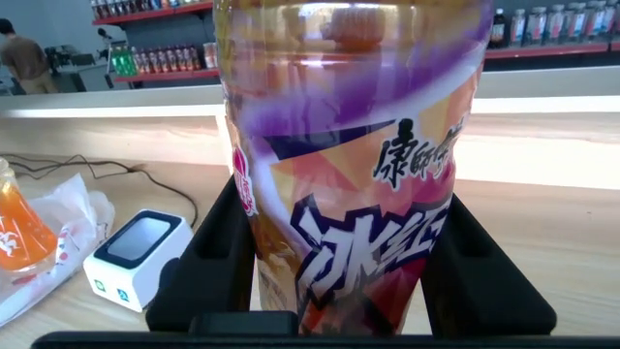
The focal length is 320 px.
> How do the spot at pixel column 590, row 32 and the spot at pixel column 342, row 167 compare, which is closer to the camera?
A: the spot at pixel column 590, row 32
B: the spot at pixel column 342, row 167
B
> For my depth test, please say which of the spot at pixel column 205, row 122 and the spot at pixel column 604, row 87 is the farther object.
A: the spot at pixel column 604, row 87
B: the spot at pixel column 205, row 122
B
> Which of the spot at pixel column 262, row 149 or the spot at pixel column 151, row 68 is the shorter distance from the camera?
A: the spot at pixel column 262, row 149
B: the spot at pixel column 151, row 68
A
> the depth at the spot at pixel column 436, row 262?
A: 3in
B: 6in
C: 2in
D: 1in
A
